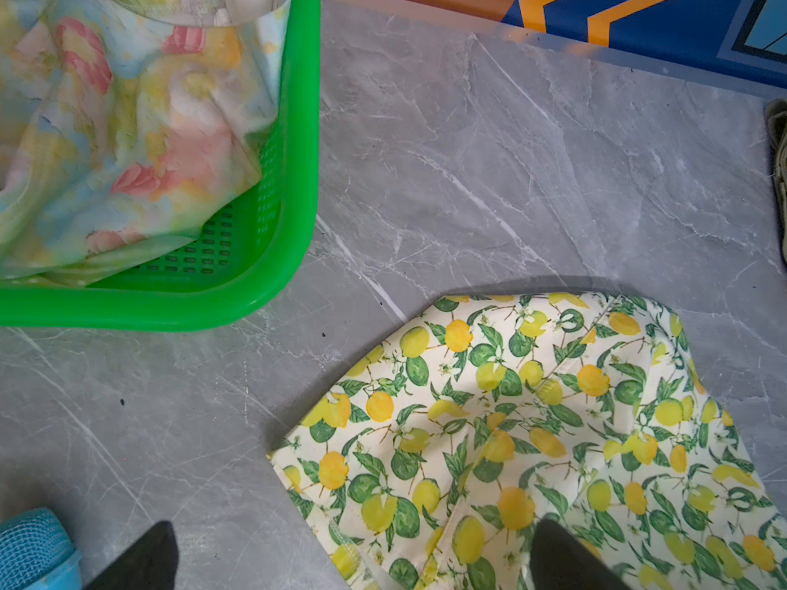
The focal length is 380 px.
### Is 'go right' good advice for getting the gripper to the pastel flowered skirt @ <34, 141>, judging by the camera view?
no

### If the gripper and the pastel flowered skirt @ <34, 141> were listed in the camera's left-to-right order, would the pastel flowered skirt @ <34, 141> come first?
yes

